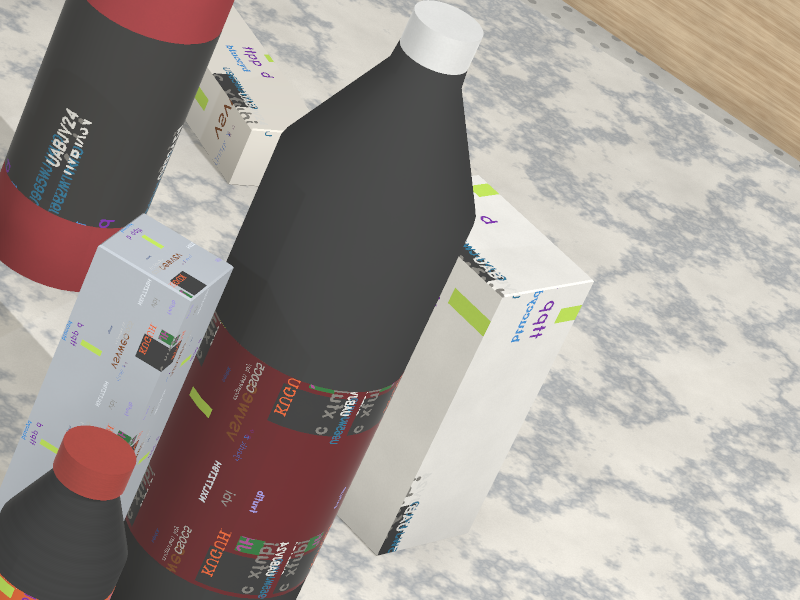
<question>Does the bottle at (311, 328) lie beyond 3 meters of the camera?</question>
<answer>no</answer>
<question>how much further is the surface at (290, 41) than the surface at (204, 417) from the cam
Measure in meters.</question>
<answer>0.58 meters farther.</answer>
<question>Can you tell how far the surface at (647, 245) is from the camera? Measure in meters.</question>
<answer>Depth: 1.91 meters.</answer>
<question>Depth reading at the surface at (419, 391)? Measure in meters.</question>
<answer>It's 1.51 meters away.</answer>
<question>distance from camera to the surface at (694, 262)? Measure in meters.</question>
<answer>I'd estimate 1.92 meters.</answer>
<question>What's the camera's distance to the surface at (85, 437)? Measure in meters.</question>
<answer>It's about 1.27 meters away.</answer>
<question>Find the distance between the bottle at (311, 328) and the surface at (290, 41). Measure in meters.</question>
<answer>Straight line: 0.64 meters.</answer>
<question>depth of the surface at (99, 147)
Measure in meters.</question>
<answer>I'd say 1.59 meters.</answer>
